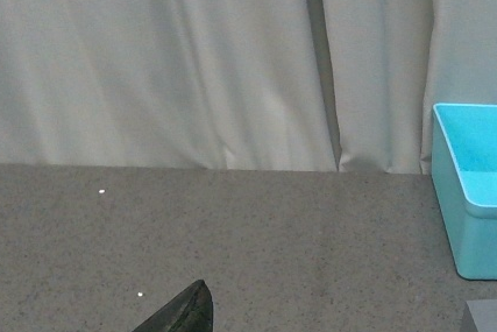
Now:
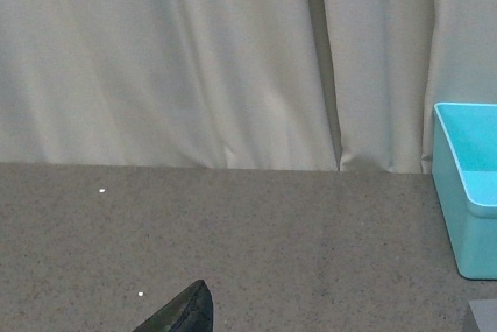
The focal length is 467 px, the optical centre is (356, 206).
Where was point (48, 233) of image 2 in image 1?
[47, 234]
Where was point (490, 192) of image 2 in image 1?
[488, 193]
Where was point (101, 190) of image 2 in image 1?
[101, 191]
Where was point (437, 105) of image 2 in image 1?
[435, 106]
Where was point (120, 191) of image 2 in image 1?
[120, 192]
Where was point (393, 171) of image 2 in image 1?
[393, 172]
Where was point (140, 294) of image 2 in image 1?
[139, 294]
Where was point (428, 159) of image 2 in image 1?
[427, 159]
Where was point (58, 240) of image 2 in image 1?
[58, 241]
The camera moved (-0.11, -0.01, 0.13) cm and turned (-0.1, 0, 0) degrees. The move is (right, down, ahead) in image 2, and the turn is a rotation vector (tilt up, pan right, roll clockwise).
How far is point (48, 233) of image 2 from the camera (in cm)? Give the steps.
Same point in image 1: (47, 234)
Lens distortion: small
With the camera's turn undone = (47, 234) rotated by (0.1, 0, 0) degrees = (47, 233)
Shift in x = 47 - 48 = -1 px, too small to triangulate
Estimated depth ~ 53.4 cm
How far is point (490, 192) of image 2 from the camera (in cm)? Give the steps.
Same point in image 1: (488, 193)
Lens distortion: small
With the camera's turn undone = (488, 193) rotated by (0.1, 0, 0) degrees = (488, 192)
Shift in x = 488 - 490 = -2 px, too small to triangulate
Estimated depth ~ 63.6 cm
